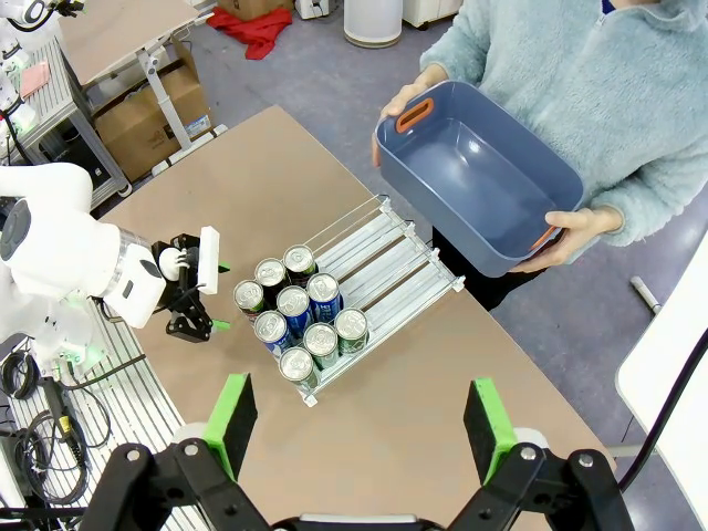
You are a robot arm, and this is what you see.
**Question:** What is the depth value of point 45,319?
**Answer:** That's 70.2 centimeters.

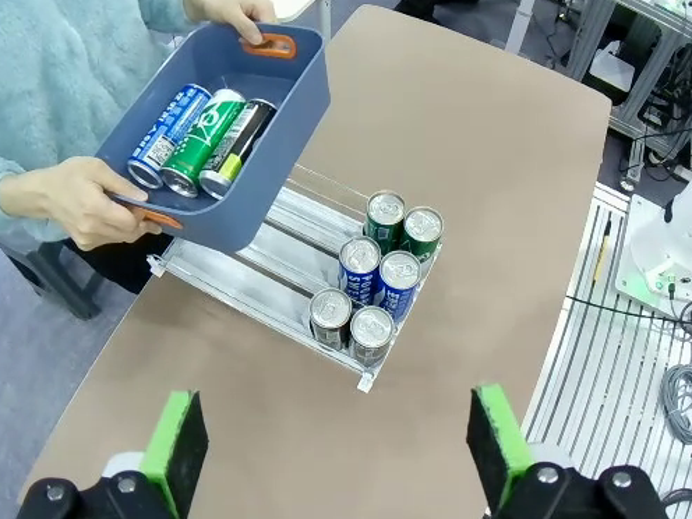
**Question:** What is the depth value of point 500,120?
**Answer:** That's 89.6 centimeters.

